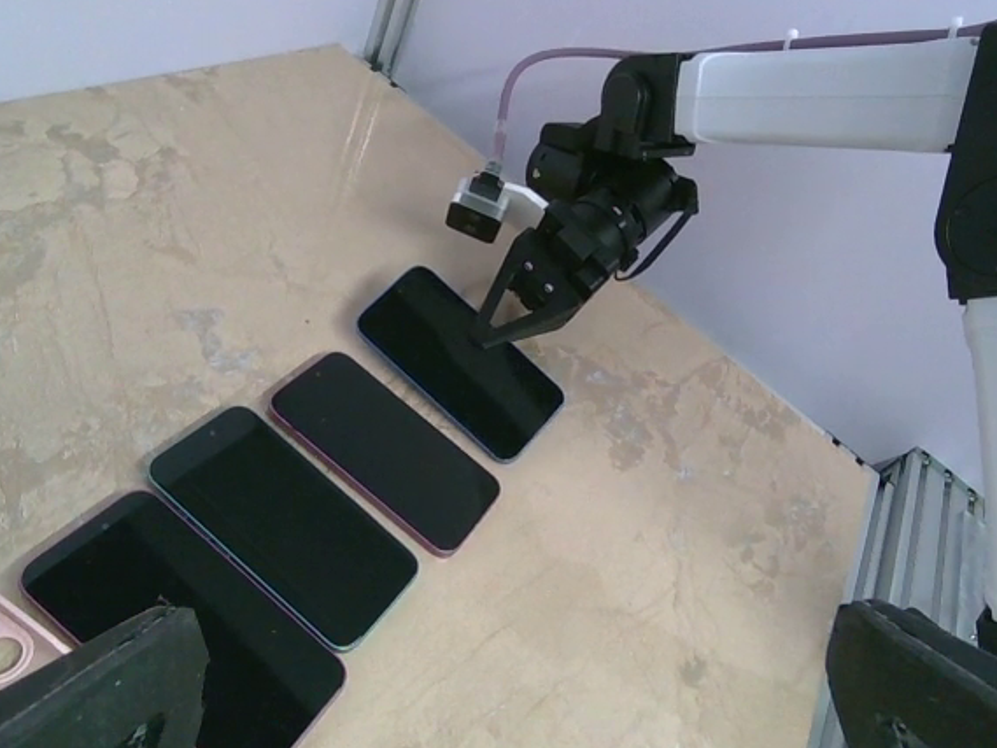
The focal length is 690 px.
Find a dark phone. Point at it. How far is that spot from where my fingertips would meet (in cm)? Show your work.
Where the fingertips would meet: at (514, 642), depth ≈ 9.5 cm
Dark phone: at (333, 568), depth ≈ 36.7 cm
Forward = object depth - fingertip depth = 36.7 - 9.5 = 27.2 cm
Right of the fingertips ≈ -9.3 cm
Down from the fingertips ≈ 5.7 cm
Total distance = sqrt(forward^2 + right^2 + down^2) = sqrt(27.2^2 + (-9.3)^2 + 5.7^2) = 29.3 cm
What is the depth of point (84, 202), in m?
0.46
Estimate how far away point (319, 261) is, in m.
0.52
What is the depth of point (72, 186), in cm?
46.1
